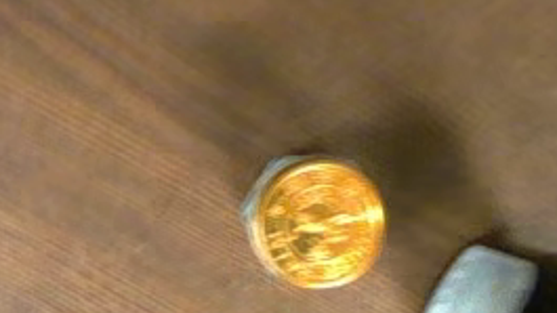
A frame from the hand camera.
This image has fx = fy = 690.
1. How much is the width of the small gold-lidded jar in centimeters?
4.3 centimetres
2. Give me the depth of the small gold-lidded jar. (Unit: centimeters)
20.9 centimetres
